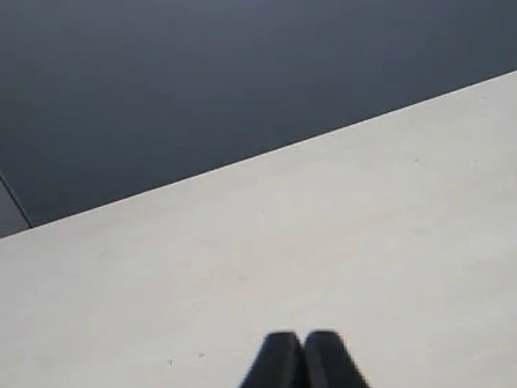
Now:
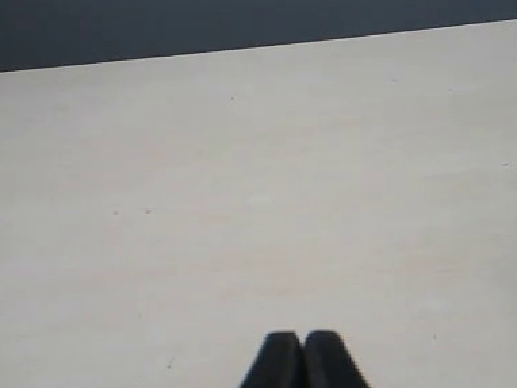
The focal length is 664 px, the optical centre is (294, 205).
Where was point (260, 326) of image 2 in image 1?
out of view
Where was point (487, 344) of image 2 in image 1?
out of view
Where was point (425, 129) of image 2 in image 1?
[458, 210]
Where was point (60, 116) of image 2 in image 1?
[106, 262]
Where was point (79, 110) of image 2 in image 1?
[122, 251]
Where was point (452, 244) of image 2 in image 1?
[508, 340]
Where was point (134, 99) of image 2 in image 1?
[172, 229]
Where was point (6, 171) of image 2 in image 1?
[65, 331]
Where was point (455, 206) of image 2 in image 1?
[503, 294]
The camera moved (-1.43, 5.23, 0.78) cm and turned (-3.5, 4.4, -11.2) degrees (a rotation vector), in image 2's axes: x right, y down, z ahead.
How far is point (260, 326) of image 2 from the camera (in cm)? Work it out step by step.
Match in image 1: out of view, so can't triangulate
Depth by eye ≈ 35.3 cm
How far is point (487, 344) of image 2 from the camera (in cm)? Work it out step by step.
Match in image 1: out of view, so can't triangulate
Depth by eye ≈ 33.5 cm
